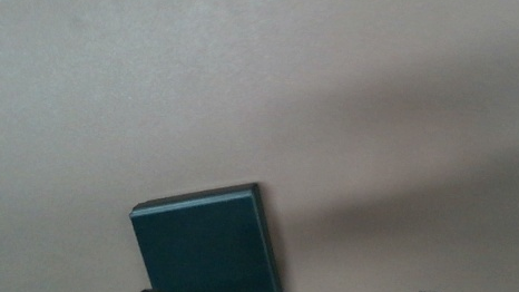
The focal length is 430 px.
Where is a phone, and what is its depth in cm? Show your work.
Position in the image: (207, 259)
Edge pixels: (148, 275), (271, 247)
Apparent span = √((271 − 148)² + (275 − 247)²) = 126 px
Real span ≈ 7.4 cm
Depth = focal length × real span / apparent span = 430 × 7.4 / 126 = 25.3 cm
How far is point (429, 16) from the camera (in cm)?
22.9
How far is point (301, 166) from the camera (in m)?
0.25
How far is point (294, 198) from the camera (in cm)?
25.2
